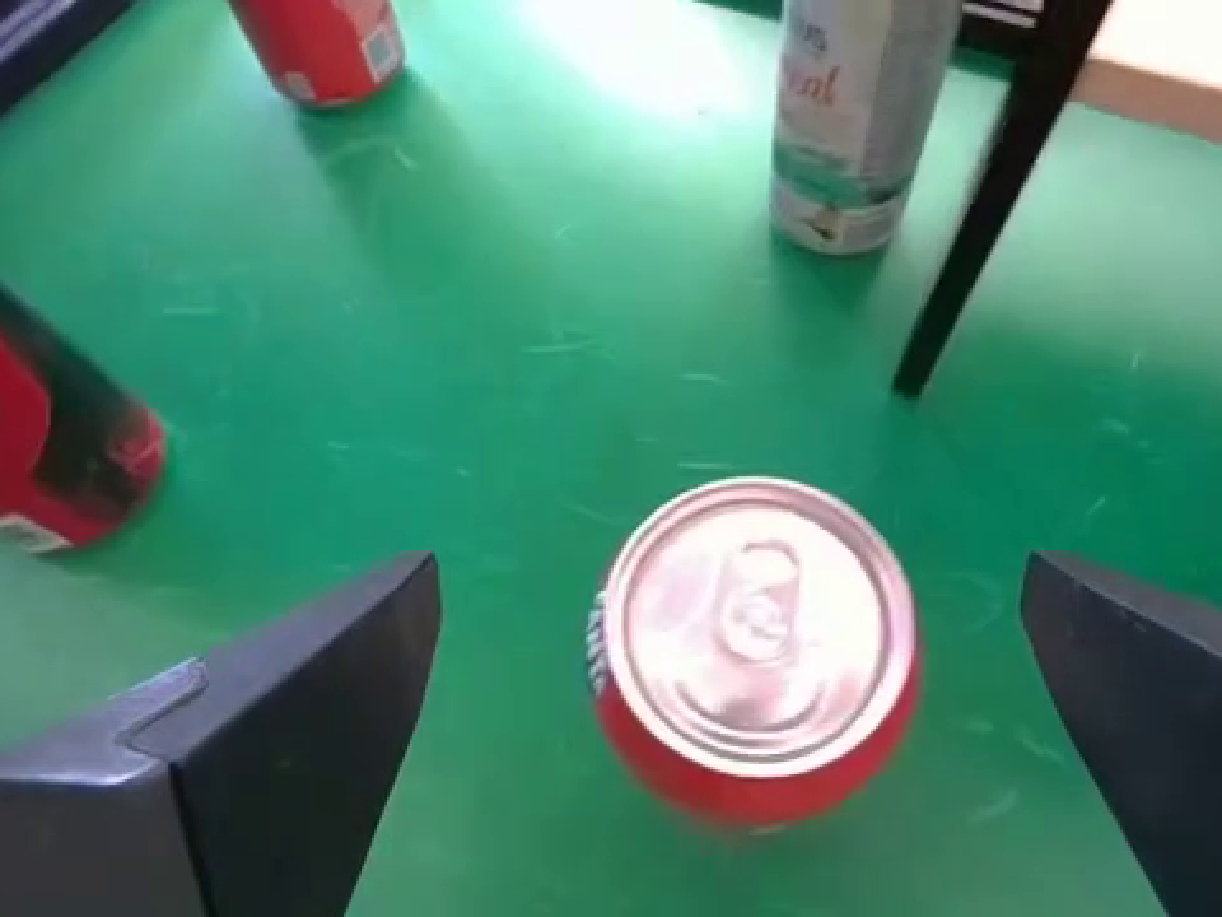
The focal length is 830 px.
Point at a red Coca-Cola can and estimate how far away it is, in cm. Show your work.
Location: (754, 666)
Endpoints: (752, 480), (752, 826)
Apparent size = 826 − 480 = 346 px
Real size ≈ 6.3 cm
Depth = focal length × real size ÷ apparent size = 830 × 6.3 ÷ 346 = 15.1 cm
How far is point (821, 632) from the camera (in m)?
0.15
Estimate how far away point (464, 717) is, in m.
0.26
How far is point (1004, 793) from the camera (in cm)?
24.8
